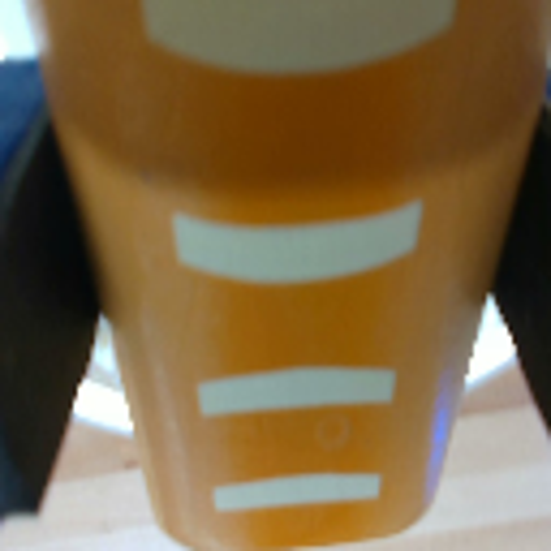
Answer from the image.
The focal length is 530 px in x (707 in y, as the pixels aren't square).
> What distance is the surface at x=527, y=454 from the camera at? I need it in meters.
Around 0.239 meters.
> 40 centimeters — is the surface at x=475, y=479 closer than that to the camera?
Yes.
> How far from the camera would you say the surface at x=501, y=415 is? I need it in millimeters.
Its depth is about 230 millimeters.
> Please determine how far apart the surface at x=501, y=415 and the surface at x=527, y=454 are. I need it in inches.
Around 0.9 inches.
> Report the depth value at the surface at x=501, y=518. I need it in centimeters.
The depth is 26.5 centimeters.
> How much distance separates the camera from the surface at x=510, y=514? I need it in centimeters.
Somewhere near 26.2 centimeters.
